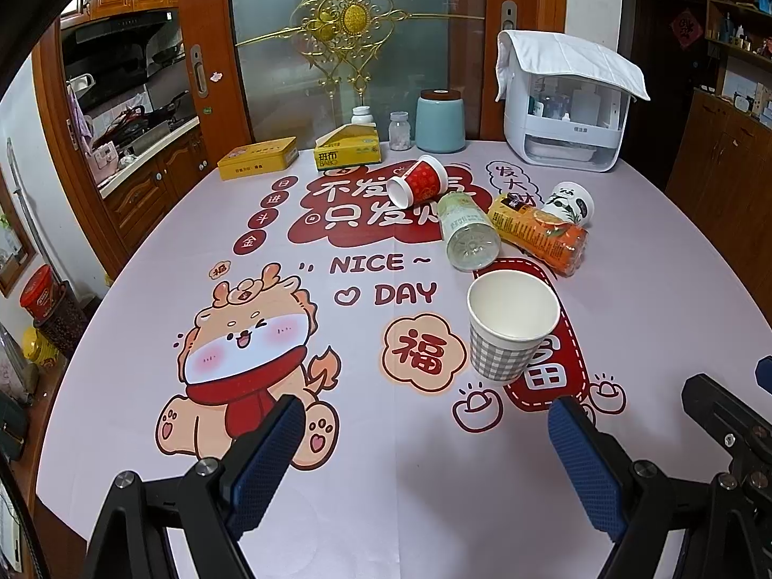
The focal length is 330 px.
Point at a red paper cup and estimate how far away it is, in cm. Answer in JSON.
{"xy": [426, 179], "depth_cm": 46.7}
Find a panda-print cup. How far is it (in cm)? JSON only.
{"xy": [572, 203], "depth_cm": 40.6}
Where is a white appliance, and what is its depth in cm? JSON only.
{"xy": [551, 65], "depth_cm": 43.7}
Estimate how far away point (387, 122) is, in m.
0.724
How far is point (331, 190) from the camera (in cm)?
54.8
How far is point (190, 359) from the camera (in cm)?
30.5
